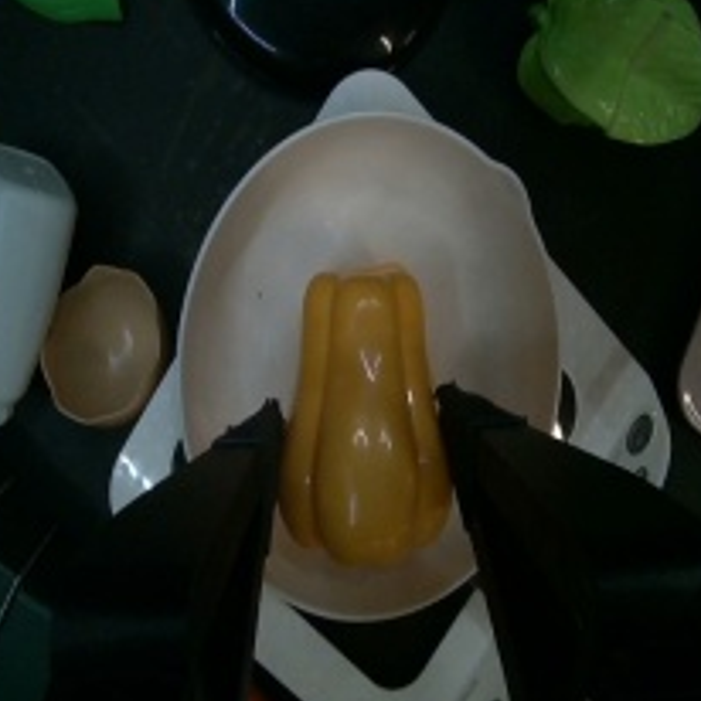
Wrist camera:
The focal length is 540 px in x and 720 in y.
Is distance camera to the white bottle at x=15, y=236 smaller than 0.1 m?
No.
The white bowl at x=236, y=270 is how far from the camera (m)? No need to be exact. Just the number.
0.17
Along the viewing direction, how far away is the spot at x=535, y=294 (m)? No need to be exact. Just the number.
0.18
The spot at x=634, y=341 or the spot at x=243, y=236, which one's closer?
spot at x=243, y=236
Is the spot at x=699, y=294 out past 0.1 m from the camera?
Yes.
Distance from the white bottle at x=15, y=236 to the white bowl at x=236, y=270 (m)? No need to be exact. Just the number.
0.07
